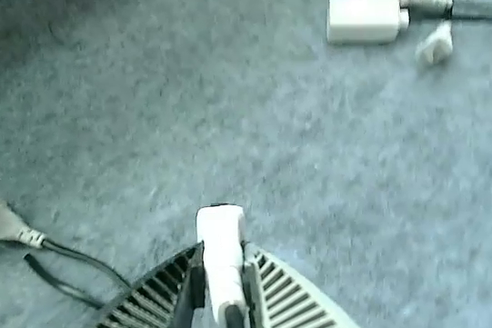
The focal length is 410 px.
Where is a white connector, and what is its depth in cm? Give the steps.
Pixel: (219, 254)
Opposite edges: (203, 264), (242, 263)
Size in pixels = sqrt((242 - 203)^2 + (264 - 263)^2) = 39 px
Physical size ≈ 1.2 cm
Distance from the camera = focal length * physical size / size in pixels = 410 * 1.2 / 39 = 12.6 cm
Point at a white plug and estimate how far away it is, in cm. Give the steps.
Pixel: (436, 49)
Opposite edges: (428, 35), (449, 57)
Size in pixels = sqrt((449 - 428)^2 + (57 - 35)^2) = 30 px
Physical size ≈ 2.2 cm
Distance from the camera = focal length * physical size / size in pixels = 410 * 2.2 / 30 = 30.1 cm
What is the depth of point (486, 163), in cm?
27.5
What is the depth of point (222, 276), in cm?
12.1
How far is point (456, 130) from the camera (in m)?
0.284
